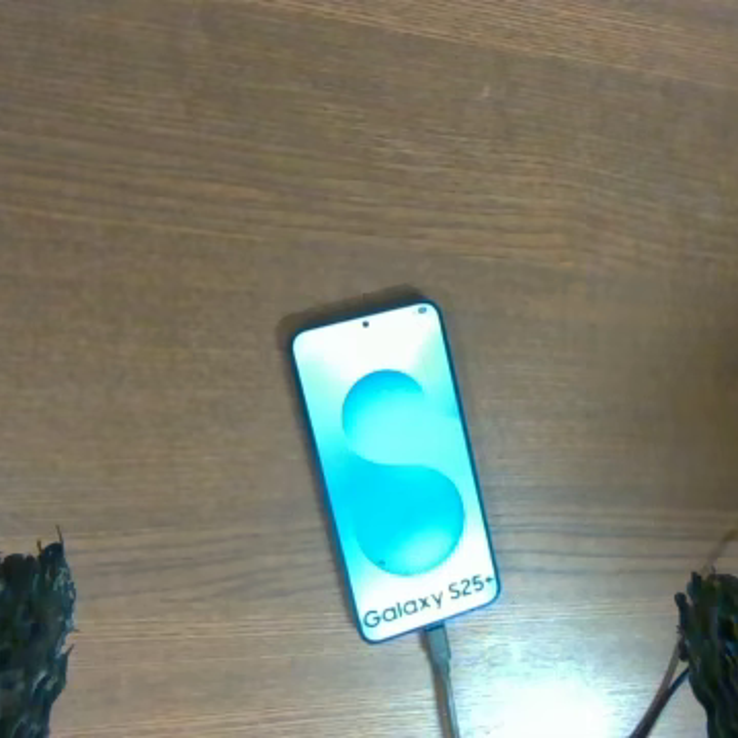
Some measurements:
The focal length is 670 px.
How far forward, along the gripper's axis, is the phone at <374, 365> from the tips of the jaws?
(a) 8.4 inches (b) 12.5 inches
(a) 8.4 inches
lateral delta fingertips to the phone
left by 0.3 inches
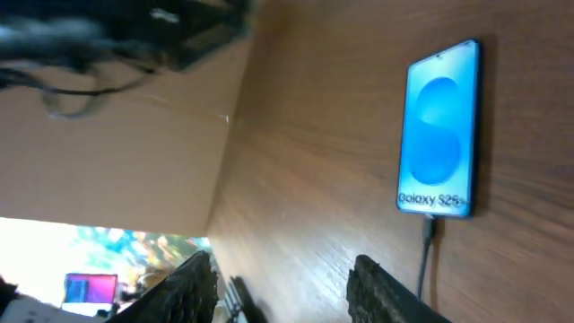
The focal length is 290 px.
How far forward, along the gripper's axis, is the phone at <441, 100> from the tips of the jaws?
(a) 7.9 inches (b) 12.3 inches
(a) 7.9 inches
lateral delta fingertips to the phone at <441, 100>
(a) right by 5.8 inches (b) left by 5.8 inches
(a) right by 5.8 inches
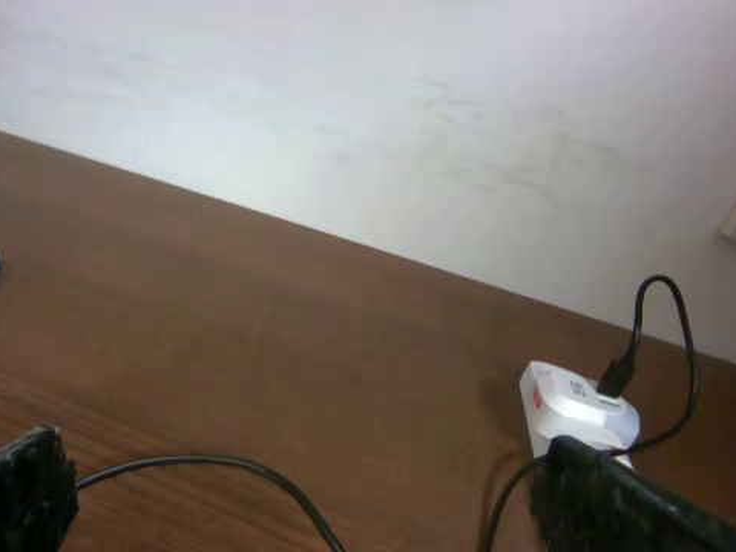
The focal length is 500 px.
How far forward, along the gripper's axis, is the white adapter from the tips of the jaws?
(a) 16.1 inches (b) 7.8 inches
(b) 7.8 inches
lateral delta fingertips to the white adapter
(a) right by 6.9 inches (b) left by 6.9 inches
(a) right by 6.9 inches
